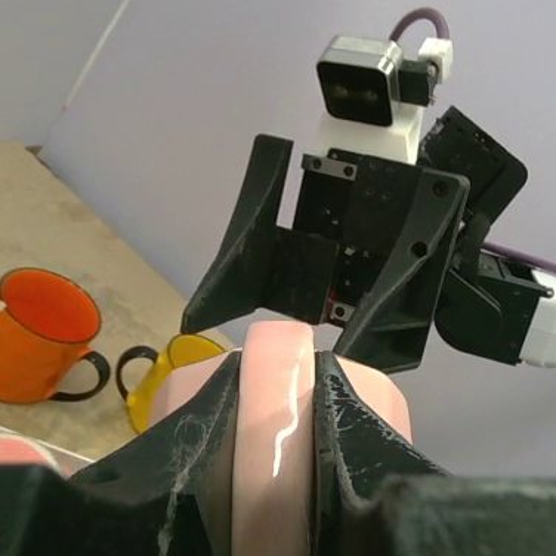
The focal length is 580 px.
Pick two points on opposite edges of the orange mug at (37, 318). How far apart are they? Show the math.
Real size ≈ 11.5 cm
Edge pixels: (37, 269), (37, 401)
Size in the image = 401 - 269 = 132 px
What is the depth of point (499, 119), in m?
0.686
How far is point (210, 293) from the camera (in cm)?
28.2
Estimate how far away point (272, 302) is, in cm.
34.1
